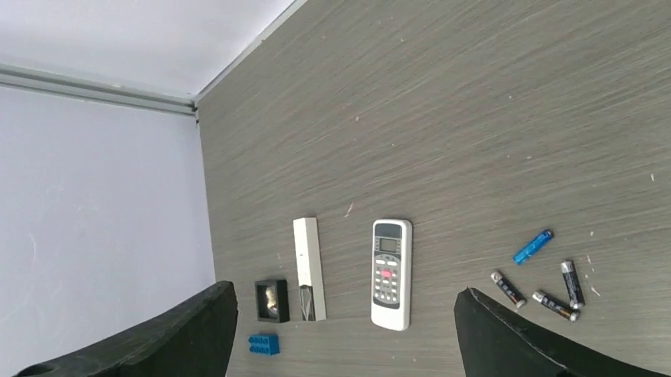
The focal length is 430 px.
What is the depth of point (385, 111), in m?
0.543
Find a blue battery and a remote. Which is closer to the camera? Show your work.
Blue battery: at (544, 235), depth ~ 39.7 cm
Remote: at (391, 230), depth ~ 52.4 cm
Comparison: 39.7 < 52.4
Answer: blue battery
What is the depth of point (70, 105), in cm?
84.1
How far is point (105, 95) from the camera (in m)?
0.874
